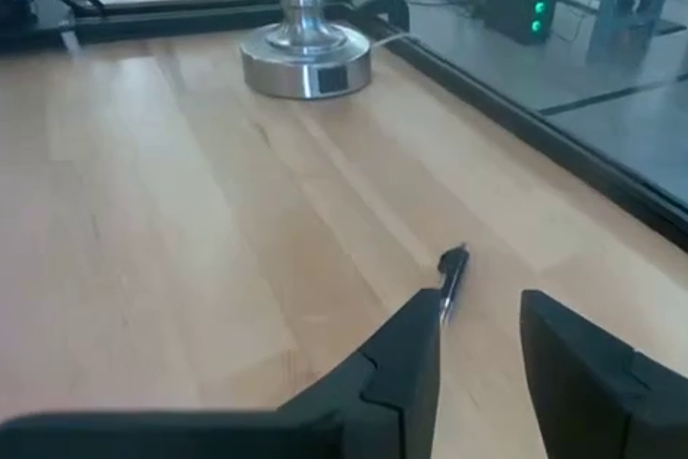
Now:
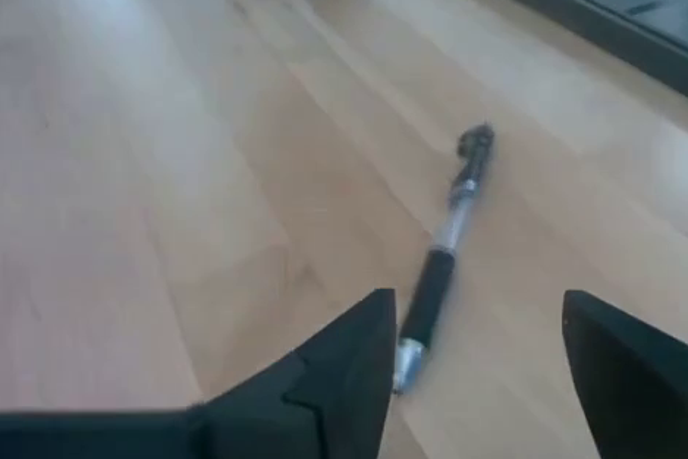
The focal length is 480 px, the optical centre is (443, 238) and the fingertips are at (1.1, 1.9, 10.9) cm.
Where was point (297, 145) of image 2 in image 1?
[305, 262]
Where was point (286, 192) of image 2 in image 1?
[295, 303]
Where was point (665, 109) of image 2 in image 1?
[614, 227]
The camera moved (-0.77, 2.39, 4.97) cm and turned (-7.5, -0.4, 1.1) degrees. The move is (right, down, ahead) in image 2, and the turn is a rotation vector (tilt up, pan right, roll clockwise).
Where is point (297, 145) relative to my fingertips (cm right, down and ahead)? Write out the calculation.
Match in image 1: (305, 262)
Lens distortion: small
Corrected for the turn = (305, 262) rotated by (7.5, 0.4, -1.1) degrees = (308, 202)
Disparity in y = 202 - 145 = 57 px
Pixels from centre = 202 - 238 = -36 px
Depth = (focal length · move down - pixels from centre · move ahead) / disparity = (480 · 2.39 - (-36) · 4.97) / 57 = (1147.2 - (-178.92)) / 57 = 1326.12 / 57 = 23.3 cm
Right of the camera = (x - centre x) · depth / focal length = (297 - 443) · 23.3 / 480 = -7.1 cm
Down from the camera = (y - centre y) · depth / focal length = (145 - 238) · 23.3 / 480 = -4.5 cm
Offset = (right, down, depth) - fingertips = (-7.1, -4.5, 23.3) - (1.1, 1.9, 10.9) = (-8.2, -6.4, 12.4) cm
If I closed now, would that point be between the fingertips? no
